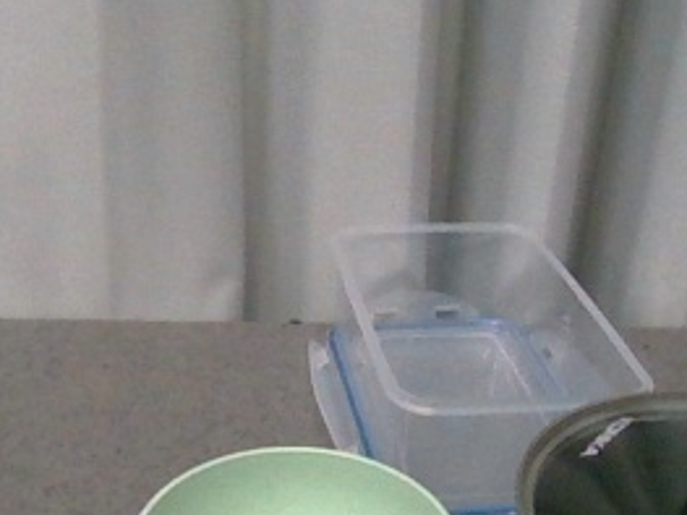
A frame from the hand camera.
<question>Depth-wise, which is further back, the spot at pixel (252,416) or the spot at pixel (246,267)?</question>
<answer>The spot at pixel (246,267).</answer>
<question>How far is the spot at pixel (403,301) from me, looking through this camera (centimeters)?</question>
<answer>70.3 cm.</answer>
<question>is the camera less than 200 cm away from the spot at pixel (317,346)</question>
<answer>Yes.</answer>
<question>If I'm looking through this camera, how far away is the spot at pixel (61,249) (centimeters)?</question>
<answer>68.3 cm.</answer>
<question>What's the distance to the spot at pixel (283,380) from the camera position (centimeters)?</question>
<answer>64.7 cm.</answer>
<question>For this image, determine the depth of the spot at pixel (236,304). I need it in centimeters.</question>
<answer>71.0 cm.</answer>
